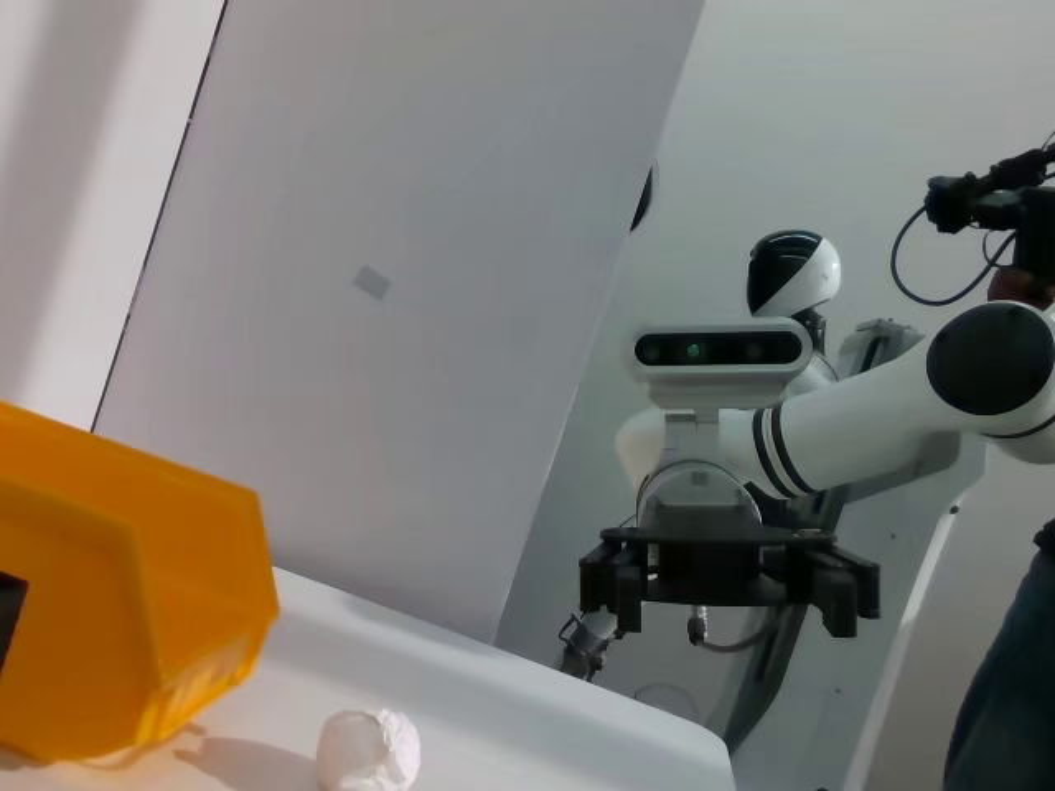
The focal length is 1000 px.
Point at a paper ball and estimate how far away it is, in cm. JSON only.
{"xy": [368, 752], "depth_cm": 49.7}
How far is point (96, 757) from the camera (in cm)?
44.4
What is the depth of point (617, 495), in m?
2.404
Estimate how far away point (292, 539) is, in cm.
90.4
